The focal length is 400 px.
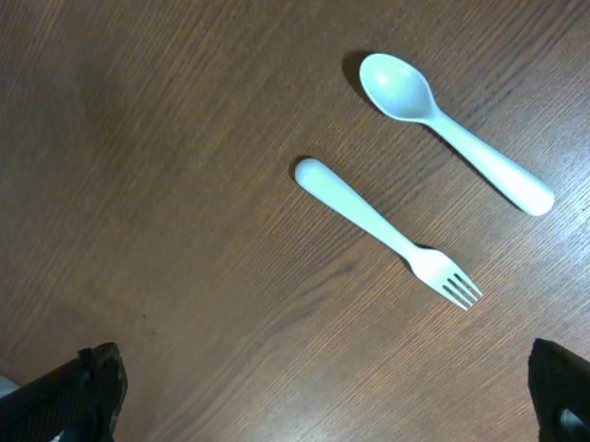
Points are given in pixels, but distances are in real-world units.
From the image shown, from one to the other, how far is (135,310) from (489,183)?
0.30m

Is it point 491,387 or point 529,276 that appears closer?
point 529,276

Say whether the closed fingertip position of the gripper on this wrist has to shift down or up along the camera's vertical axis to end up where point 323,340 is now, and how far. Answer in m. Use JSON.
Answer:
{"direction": "down", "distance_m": 0.063}

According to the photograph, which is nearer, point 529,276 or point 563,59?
point 563,59

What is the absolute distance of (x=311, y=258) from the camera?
0.30m

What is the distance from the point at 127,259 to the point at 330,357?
0.18 meters

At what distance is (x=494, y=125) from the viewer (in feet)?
0.85

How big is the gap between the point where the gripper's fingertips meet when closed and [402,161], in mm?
208

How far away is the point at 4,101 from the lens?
30.8cm

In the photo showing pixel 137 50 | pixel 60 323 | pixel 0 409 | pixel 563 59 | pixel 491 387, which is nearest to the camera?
pixel 0 409

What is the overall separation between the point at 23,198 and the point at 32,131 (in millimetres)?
55

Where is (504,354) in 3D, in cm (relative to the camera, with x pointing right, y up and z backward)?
(16.4, -10.5, -30.3)

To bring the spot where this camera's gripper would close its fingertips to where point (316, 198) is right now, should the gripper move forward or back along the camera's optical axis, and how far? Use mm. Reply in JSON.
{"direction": "forward", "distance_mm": 196}

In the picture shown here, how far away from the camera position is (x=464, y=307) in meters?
0.30

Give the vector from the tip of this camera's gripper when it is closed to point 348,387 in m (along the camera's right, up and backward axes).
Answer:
(0.040, -0.105, -0.237)

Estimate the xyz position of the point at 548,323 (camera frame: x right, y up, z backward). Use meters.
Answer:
(0.192, -0.078, -0.290)

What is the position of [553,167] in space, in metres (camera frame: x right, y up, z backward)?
(0.176, 0.036, -0.260)

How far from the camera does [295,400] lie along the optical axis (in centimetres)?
34.3

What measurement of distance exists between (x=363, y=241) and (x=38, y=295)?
28.1cm

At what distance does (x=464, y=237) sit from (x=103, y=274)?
0.940 feet

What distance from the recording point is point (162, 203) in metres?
0.31

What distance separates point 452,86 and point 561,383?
221 millimetres

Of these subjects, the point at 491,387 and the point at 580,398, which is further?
the point at 491,387

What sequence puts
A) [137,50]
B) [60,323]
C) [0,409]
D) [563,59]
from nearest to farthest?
[0,409]
[563,59]
[137,50]
[60,323]

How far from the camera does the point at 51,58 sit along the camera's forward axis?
11.54 inches

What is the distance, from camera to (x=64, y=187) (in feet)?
1.05

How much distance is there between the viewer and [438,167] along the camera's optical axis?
27.2 centimetres
